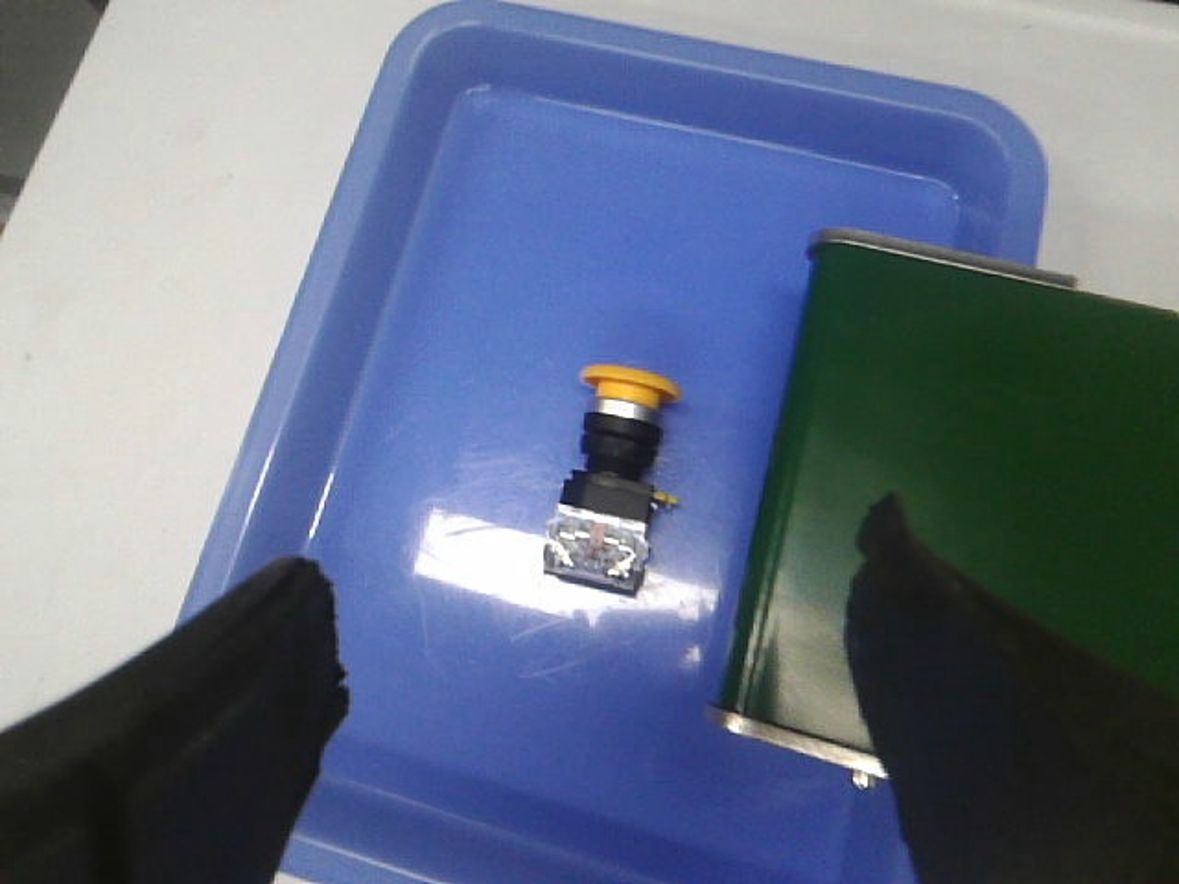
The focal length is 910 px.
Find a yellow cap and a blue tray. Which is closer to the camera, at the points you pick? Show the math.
Yellow cap: at (616, 382), depth ~ 32.0 cm
Blue tray: at (571, 192), depth ~ 37.6 cm
Compare the depths: 32.0 < 37.6
Answer: yellow cap
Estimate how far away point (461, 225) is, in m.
0.374
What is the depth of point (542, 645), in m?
0.328
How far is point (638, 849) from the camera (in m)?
0.311
